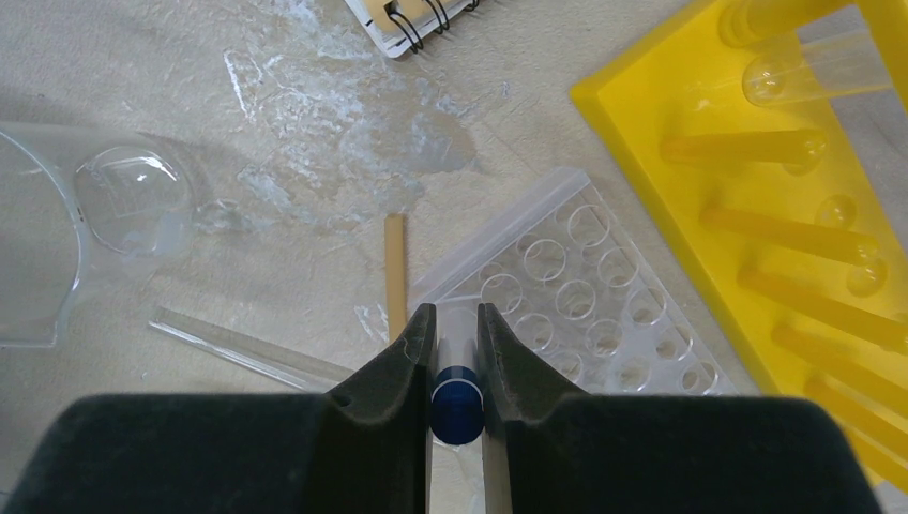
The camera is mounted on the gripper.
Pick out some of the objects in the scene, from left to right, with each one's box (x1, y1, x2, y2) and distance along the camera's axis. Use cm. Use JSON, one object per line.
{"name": "clear beaker", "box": [0, 122, 194, 346], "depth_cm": 17.7}
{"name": "wooden stick", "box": [384, 214, 408, 344], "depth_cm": 18.7}
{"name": "yellow test tube rack", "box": [572, 0, 908, 492], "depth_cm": 17.3}
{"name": "clear test tube", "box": [743, 30, 892, 106], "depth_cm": 12.8}

